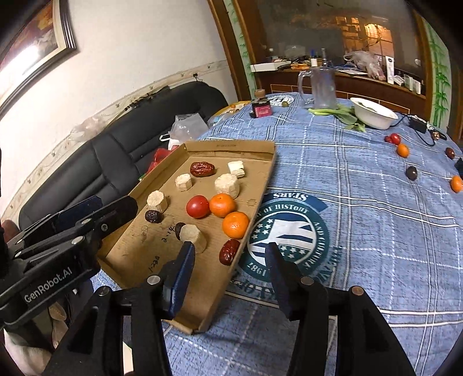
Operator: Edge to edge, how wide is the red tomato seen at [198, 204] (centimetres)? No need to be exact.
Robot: 3 centimetres
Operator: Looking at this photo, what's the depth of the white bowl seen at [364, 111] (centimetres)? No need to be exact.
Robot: 31 centimetres
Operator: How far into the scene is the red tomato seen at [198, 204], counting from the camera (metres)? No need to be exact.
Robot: 0.23 metres
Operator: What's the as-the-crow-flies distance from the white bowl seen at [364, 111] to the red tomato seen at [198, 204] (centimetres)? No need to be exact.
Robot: 46 centimetres
